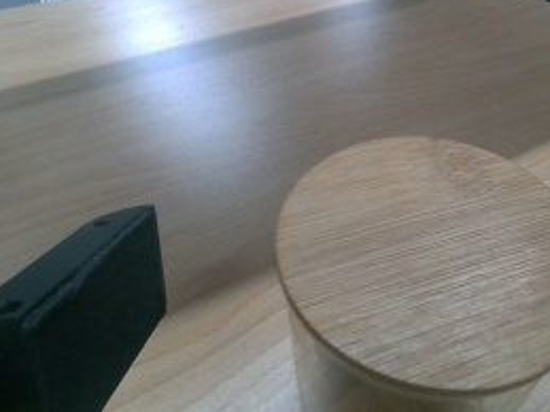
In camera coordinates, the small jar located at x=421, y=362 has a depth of 7.7 centimetres.
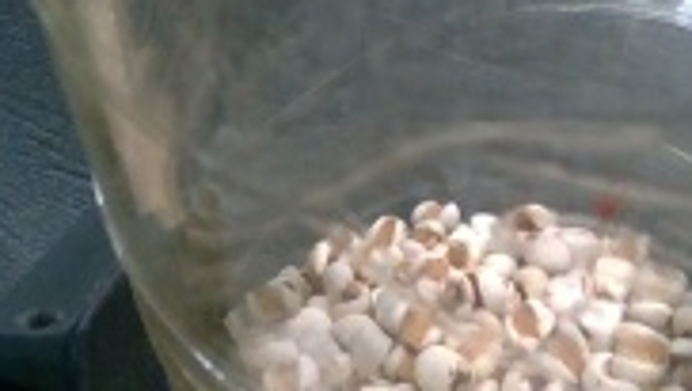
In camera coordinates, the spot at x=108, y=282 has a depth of 7.9 centimetres.
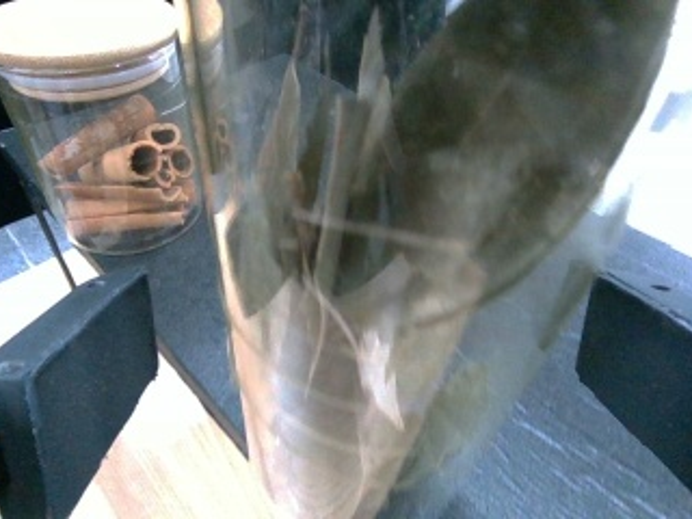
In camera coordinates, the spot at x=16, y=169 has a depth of 24.3 centimetres.
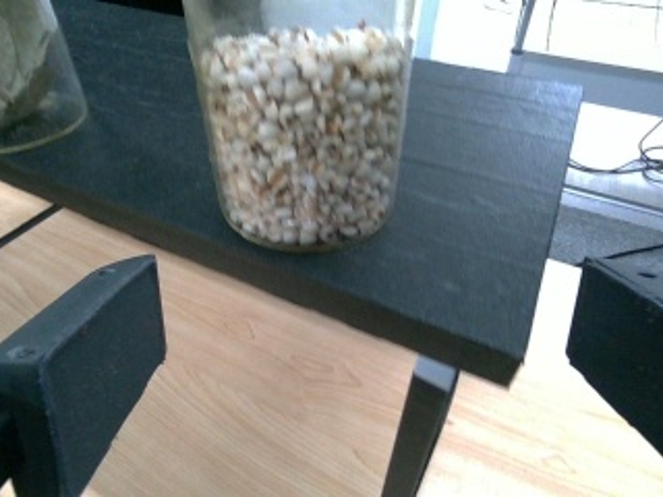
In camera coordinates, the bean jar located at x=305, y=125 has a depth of 12.2 centimetres.
